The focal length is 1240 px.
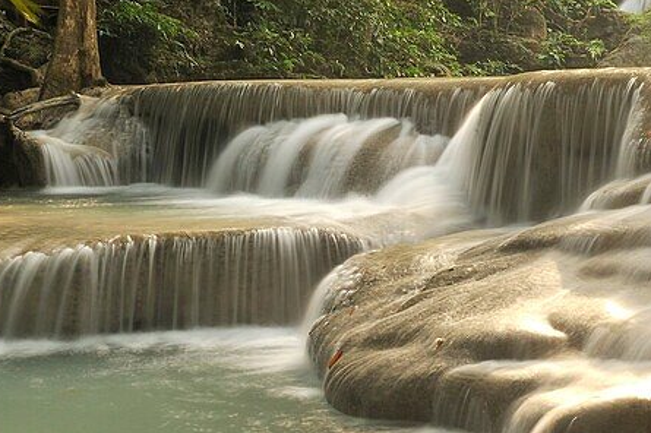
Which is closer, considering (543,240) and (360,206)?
(543,240)

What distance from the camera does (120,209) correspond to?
1349cm

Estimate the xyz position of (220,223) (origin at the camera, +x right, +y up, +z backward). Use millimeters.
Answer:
(-950, -63, -11271)

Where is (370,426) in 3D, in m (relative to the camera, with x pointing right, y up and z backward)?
(0.26, -1.20, -7.04)

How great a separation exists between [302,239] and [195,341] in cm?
139

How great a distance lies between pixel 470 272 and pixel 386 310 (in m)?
0.68

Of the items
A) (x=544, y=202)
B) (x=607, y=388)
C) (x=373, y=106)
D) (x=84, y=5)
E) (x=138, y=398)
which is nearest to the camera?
(x=607, y=388)

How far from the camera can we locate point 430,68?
23.8m

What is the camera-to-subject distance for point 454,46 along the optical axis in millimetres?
25699

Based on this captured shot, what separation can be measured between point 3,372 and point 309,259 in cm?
280

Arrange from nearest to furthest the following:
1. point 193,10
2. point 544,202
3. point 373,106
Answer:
point 544,202 → point 373,106 → point 193,10

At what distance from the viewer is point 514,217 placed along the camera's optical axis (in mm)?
12074

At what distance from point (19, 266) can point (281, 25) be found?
1364cm

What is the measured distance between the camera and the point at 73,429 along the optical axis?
723cm

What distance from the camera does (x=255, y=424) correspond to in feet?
23.6

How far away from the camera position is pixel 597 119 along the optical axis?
38.1ft

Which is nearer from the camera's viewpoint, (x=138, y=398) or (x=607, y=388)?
(x=607, y=388)

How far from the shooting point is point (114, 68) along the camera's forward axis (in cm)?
2117

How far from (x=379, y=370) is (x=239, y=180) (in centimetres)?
833

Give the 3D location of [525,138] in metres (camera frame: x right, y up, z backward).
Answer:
(1.99, 0.77, -12.21)

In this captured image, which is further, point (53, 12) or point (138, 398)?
point (53, 12)

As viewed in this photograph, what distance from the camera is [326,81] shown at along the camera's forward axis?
53.0ft

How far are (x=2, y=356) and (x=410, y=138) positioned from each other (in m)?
6.04
